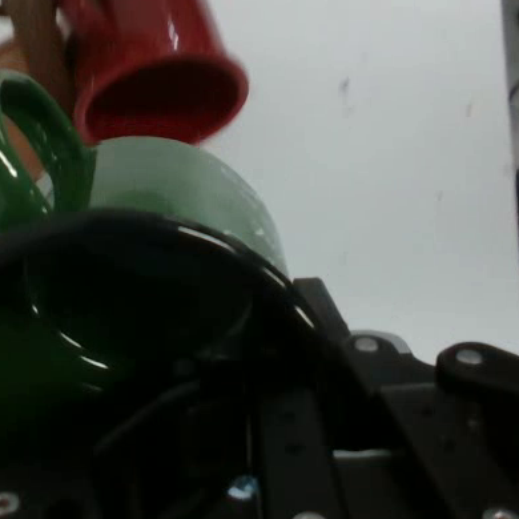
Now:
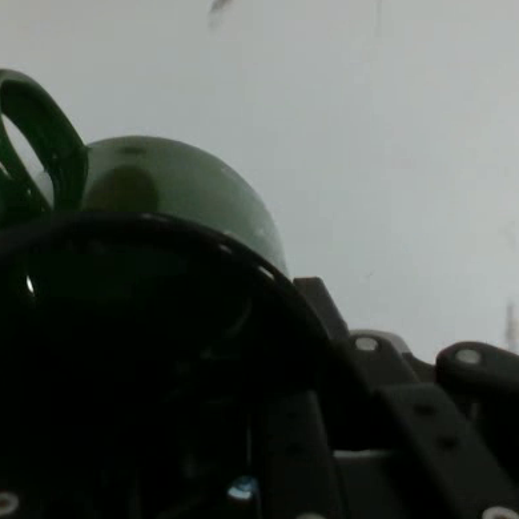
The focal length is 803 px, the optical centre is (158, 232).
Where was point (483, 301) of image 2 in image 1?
out of view
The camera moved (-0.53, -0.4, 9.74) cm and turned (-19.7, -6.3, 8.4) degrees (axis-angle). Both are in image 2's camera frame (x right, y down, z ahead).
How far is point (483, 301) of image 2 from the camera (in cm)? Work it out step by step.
Match in image 1: out of view, so can't triangulate
Depth by eye ≈ 36.9 cm
